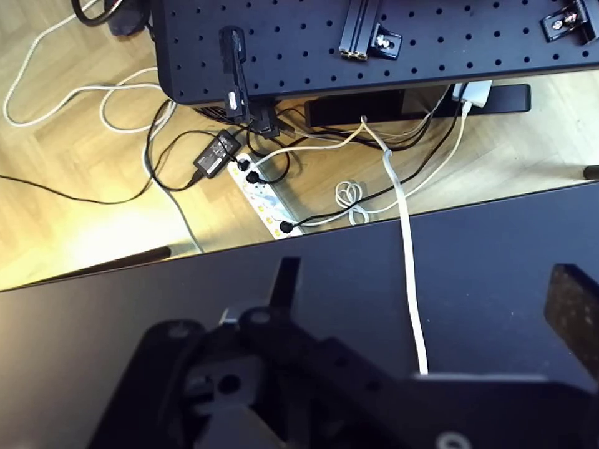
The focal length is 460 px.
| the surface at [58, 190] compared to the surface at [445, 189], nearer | the surface at [445, 189] |
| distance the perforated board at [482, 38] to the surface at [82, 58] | 1.33 m |
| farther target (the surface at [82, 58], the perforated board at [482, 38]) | the surface at [82, 58] |
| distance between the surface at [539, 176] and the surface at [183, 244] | 1.06 m |
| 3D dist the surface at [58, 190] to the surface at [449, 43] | 1.38 m |
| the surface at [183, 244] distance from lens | 1.47 m |
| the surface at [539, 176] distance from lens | 1.19 m |
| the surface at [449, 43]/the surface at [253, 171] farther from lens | the surface at [253, 171] |
